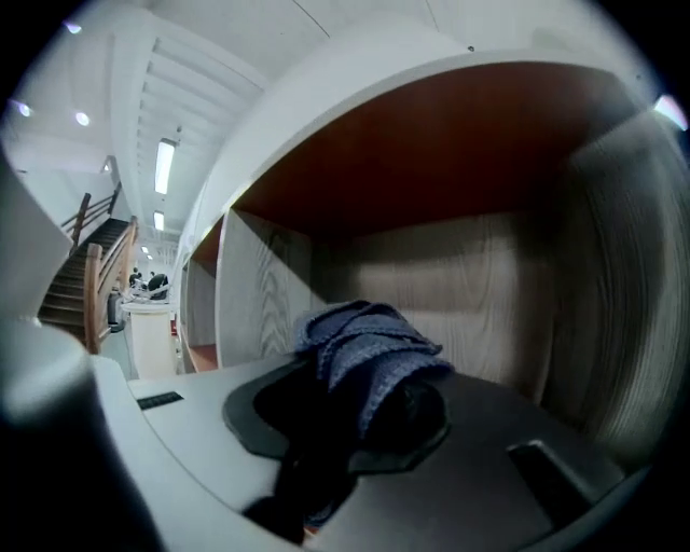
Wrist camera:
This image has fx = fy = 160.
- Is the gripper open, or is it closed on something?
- Closed on a cloth
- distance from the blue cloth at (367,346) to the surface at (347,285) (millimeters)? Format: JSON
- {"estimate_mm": 125}
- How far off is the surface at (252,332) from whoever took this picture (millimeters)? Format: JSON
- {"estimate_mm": 128}
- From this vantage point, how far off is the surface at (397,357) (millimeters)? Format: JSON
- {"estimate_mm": 76}
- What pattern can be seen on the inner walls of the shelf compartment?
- Wood grain
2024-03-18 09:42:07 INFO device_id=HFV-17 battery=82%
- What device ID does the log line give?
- HFV-17
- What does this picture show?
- A fisheye view of a dark gripper holding a bunched blue cloth in front of a wood-grain shelf compartment, with a staircase and ceiling lights in the background on the left.
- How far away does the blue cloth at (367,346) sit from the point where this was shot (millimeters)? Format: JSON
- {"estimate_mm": 82}
